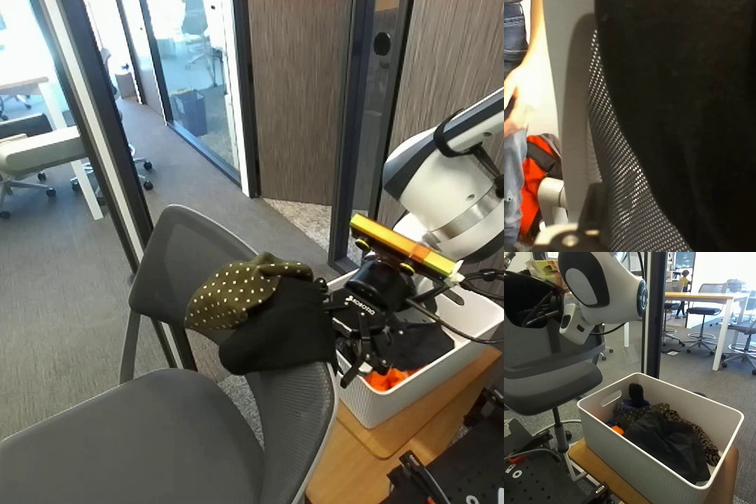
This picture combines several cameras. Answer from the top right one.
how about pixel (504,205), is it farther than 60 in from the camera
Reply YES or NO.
NO
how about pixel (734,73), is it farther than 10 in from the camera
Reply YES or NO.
NO
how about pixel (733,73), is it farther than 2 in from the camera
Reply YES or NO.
YES
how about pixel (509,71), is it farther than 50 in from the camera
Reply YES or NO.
NO
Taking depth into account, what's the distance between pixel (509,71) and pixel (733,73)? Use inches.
29.5
